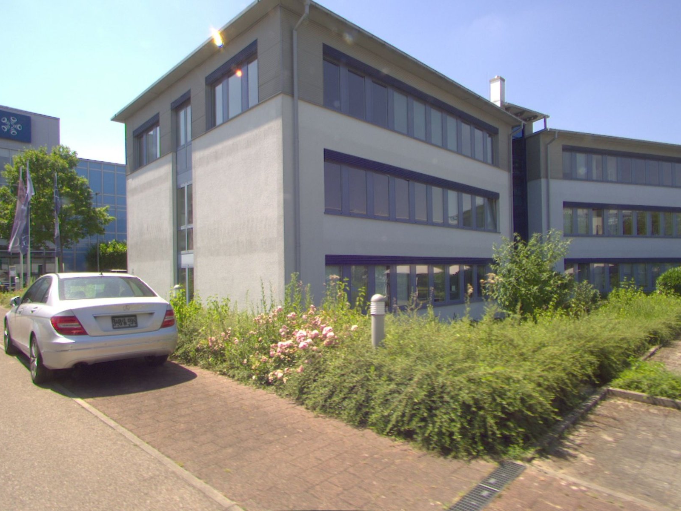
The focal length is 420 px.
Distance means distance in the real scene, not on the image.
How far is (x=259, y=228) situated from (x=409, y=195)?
6.53 meters

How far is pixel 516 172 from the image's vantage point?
83.0ft

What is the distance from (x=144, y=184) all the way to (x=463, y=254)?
1527 centimetres

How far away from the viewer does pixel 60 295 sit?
17.5 ft

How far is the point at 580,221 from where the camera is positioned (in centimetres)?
2570

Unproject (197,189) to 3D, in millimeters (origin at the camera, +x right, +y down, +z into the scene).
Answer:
(-5469, -2400, 15743)

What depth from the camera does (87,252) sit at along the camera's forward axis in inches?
1526

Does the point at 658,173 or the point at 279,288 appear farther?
the point at 658,173

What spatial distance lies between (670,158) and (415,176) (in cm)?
2230

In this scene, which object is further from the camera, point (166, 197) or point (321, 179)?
point (166, 197)

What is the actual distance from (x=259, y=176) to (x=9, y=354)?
772cm

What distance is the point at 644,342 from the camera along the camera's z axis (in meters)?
8.81

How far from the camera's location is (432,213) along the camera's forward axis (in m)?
17.6

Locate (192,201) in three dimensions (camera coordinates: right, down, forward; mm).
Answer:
(-6333, -2214, 17634)

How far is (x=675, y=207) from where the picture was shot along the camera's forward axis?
28.4 m

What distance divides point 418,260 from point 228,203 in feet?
24.5

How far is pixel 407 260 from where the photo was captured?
15.9m

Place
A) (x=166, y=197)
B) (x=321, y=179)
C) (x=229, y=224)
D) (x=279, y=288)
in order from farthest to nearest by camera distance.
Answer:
1. (x=166, y=197)
2. (x=229, y=224)
3. (x=321, y=179)
4. (x=279, y=288)

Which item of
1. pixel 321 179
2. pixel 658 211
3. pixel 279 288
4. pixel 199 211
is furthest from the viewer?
pixel 658 211

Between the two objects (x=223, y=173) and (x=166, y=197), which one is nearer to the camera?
(x=223, y=173)

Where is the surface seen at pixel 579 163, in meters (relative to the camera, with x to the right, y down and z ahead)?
(14.37, -5.32, 25.88)

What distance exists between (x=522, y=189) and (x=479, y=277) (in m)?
6.36

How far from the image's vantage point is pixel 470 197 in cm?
2159
